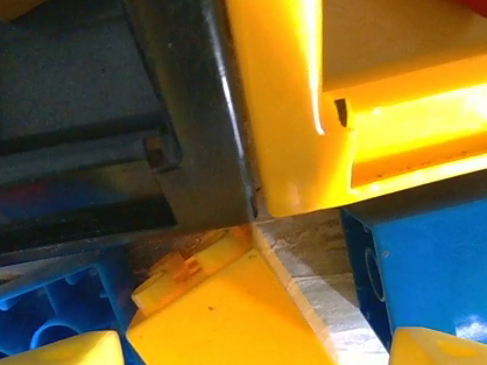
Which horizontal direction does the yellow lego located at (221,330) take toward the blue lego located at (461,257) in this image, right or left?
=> Right
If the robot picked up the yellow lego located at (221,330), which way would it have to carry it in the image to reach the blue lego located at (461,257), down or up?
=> Up
